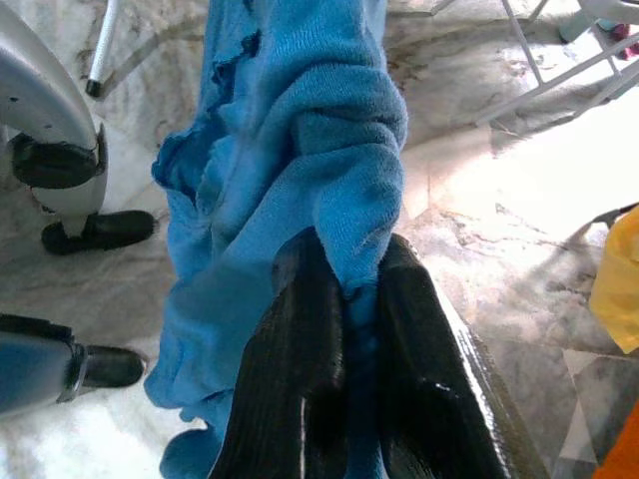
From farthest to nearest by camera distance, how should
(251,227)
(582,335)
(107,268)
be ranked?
(582,335)
(107,268)
(251,227)

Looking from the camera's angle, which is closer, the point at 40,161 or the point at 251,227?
the point at 251,227

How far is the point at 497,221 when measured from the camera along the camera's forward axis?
3.391ft

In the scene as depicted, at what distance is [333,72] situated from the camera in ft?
0.269

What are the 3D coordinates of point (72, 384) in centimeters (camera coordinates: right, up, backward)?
(-25.0, -15.1, -40.9)

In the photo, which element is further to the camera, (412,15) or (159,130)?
(412,15)

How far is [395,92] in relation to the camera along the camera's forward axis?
8.7cm

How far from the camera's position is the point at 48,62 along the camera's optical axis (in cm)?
35.7

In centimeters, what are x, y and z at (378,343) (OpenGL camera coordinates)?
(1.0, -1.8, -6.9)

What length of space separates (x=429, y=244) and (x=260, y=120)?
897 mm

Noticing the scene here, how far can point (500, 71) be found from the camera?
1219 mm

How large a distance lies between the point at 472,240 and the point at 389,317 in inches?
39.14

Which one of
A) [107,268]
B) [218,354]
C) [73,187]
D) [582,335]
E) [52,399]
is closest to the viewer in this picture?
[218,354]

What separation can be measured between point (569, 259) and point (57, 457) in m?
1.189

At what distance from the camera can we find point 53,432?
0.648 metres

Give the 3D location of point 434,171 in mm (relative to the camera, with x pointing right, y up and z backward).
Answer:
(295, 165, -1026)

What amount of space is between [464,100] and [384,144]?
1.186 metres

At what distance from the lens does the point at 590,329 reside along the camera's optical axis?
100.1cm

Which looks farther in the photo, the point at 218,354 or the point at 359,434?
the point at 218,354

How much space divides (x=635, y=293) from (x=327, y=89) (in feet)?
2.771

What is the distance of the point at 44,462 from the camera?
63.4 centimetres

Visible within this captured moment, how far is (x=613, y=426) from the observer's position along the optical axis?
929 millimetres
